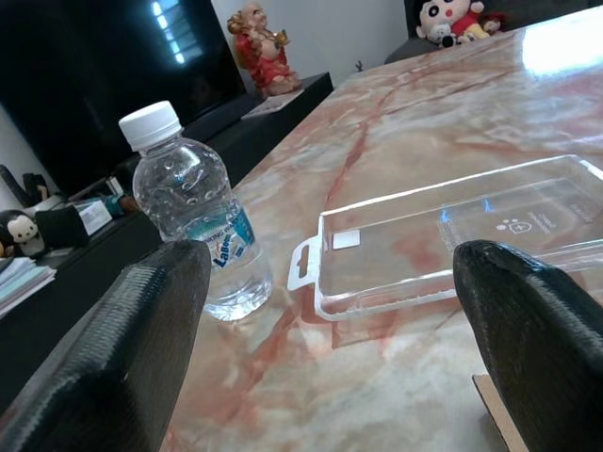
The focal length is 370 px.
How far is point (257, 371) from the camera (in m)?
0.194
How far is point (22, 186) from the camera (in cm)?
100.2
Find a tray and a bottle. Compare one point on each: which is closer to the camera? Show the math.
Tray: at (380, 253), depth: about 23.6 cm
Bottle: at (181, 184), depth: about 19.4 cm
Compare the depths: 19.4 < 23.6
Answer: bottle
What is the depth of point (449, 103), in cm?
43.7
